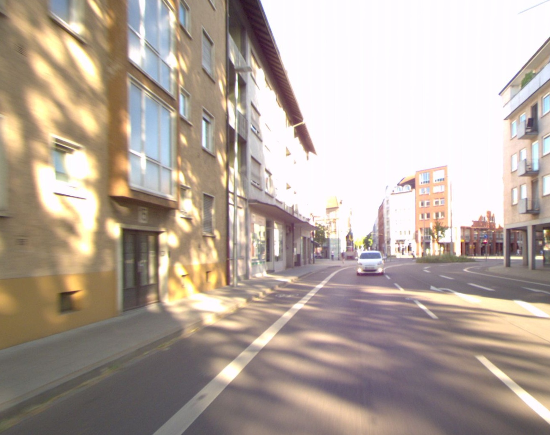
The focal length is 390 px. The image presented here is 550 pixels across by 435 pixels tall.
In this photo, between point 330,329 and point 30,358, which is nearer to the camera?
point 30,358

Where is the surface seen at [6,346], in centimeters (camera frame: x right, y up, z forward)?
(-387, -195, 652)

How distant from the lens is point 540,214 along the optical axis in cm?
2427

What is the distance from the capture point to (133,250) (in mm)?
11373

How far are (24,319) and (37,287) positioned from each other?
540 mm

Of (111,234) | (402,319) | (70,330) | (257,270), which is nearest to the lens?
(70,330)

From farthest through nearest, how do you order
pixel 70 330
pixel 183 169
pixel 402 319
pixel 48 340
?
pixel 183 169
pixel 402 319
pixel 70 330
pixel 48 340

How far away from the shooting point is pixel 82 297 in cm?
814

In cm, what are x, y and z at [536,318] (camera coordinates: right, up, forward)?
(618, -236, 791)

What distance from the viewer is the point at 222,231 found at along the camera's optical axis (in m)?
15.9

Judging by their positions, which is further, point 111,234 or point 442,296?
point 442,296

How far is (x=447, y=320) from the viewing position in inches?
318

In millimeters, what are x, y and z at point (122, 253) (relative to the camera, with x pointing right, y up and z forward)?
(-3356, -889, 9721)

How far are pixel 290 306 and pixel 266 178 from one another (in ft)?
44.5

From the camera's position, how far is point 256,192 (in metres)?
21.4

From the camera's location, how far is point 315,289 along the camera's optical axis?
15907mm

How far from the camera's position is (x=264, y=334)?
7.79 metres

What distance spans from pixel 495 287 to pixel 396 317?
9.22 meters

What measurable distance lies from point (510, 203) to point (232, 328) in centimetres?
2991

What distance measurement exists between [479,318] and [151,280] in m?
8.56

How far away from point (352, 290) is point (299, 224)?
1892 cm

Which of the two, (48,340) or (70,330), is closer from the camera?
(48,340)

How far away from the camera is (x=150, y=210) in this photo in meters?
10.4
